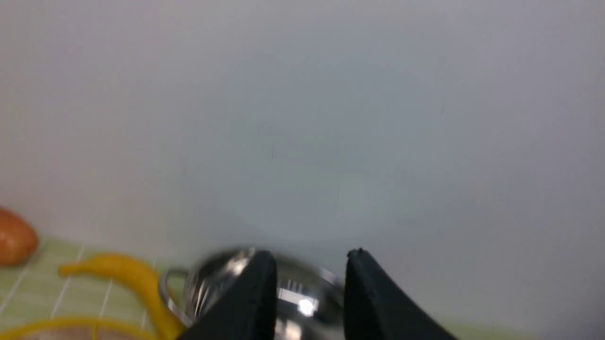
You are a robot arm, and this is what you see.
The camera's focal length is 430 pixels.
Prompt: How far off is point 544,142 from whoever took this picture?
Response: about 0.595 m

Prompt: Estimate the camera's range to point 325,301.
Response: about 0.614 m

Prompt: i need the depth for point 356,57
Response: about 0.512 m

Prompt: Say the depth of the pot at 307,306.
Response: about 0.598 m

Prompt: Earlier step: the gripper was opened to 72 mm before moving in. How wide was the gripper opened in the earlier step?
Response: 72 mm

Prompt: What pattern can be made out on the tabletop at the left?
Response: Pale grid of lines

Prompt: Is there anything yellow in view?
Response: Yes, there is a curved yellow object at the lower left.

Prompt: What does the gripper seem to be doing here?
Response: Possibly reaching toward a shiny metal pot

